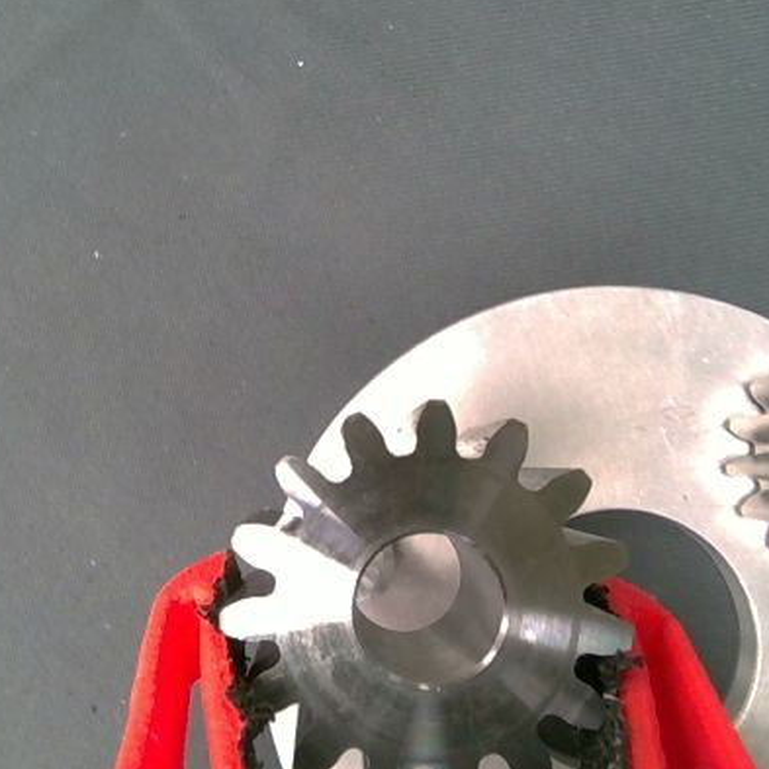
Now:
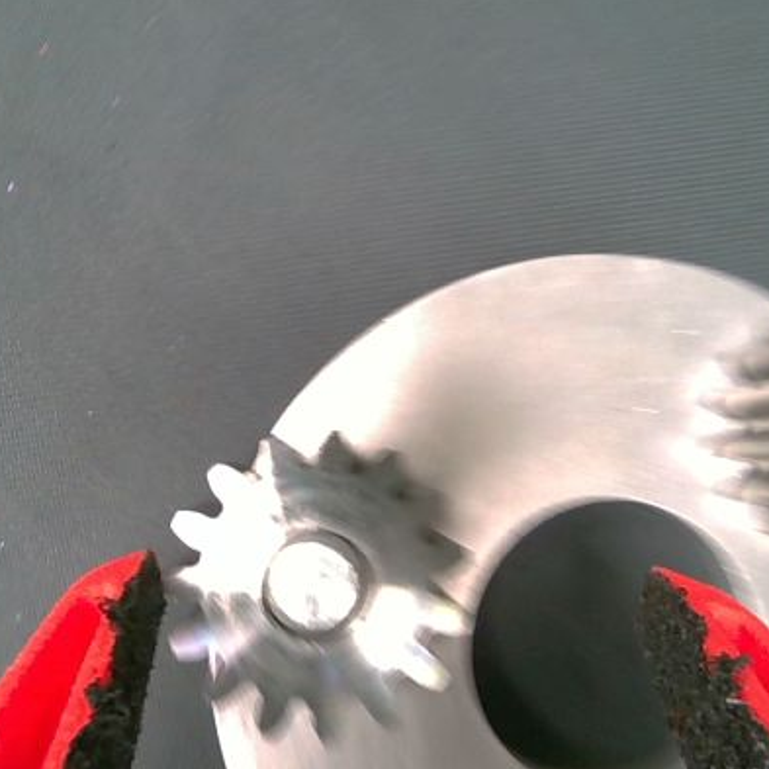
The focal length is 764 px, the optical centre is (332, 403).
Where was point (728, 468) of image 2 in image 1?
[739, 487]
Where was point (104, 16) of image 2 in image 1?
[174, 103]
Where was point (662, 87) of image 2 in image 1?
[676, 140]
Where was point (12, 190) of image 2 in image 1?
[98, 257]
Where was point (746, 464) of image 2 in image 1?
[755, 484]
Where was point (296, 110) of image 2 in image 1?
[341, 177]
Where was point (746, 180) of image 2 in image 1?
[759, 224]
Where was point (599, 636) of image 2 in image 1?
hidden
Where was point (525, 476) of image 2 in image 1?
hidden
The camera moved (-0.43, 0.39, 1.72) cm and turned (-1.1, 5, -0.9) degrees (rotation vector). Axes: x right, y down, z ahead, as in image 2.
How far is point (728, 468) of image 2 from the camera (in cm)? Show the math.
Same point in image 1: (739, 487)
Lens distortion: small
Corrected for the turn = (739, 487) rotated by (1.1, -5, 0.9) degrees = (655, 475)
Parallax in x = 655 - 728 = -73 px
Pixels from centre = 655 - 332 = 323 px
Depth = (focal length * move right - pixels from centre * move ahead) / parallax = (764 * (-0.43) - 323 * 1.72) / (-73) = (-328.52 - 555.56) / (-73) = -884.08 / (-73) = 12.1 cm
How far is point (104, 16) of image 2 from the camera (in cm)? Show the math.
Same point in image 1: (174, 103)
Lens distortion: small
Corrected for the turn = (174, 103) rotated by (1.1, -5, 0.9) degrees = (107, 76)
Parallax in y = 76 - 16 = 60 px
Pixels from centre = 76 - 403 = -327 px
Depth = (focal length * move down - pixels from centre * move ahead) / parallax = (764 * 0.39 - (-327) * 1.72) / 60 = (297.96 - (-562.44)) / 60 = 860.4 / 60 = 14.3 cm
